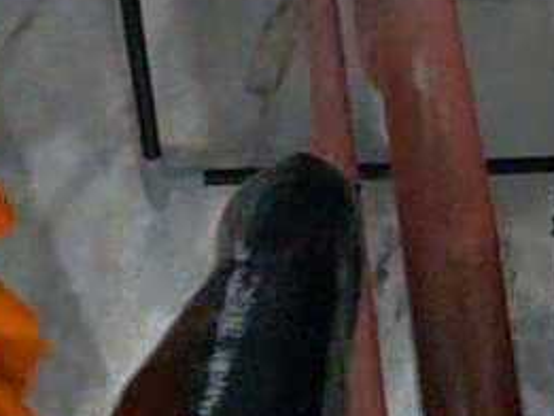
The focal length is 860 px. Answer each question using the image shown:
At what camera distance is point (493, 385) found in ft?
0.287

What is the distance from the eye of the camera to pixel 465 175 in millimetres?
95

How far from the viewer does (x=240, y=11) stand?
0.965 meters

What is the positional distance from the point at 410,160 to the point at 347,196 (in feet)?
0.038

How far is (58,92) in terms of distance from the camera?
921 millimetres

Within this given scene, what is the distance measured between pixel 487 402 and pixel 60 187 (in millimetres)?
821

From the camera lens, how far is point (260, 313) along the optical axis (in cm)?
6.9

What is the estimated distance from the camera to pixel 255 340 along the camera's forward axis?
66mm

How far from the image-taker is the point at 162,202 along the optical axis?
866 mm

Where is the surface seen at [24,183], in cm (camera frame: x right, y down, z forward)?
(-24.3, -2.5, 87.6)

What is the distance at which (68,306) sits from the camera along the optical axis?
821 millimetres

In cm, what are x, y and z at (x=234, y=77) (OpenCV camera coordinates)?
(-4.4, -14.0, 92.8)

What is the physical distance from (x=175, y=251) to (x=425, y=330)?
29.87 inches

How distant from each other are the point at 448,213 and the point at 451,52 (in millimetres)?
19

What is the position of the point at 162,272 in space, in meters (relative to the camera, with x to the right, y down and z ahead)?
(-0.105, 0.060, 0.834)

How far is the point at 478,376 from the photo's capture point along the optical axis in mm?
88

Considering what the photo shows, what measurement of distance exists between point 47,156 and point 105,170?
0.060 m
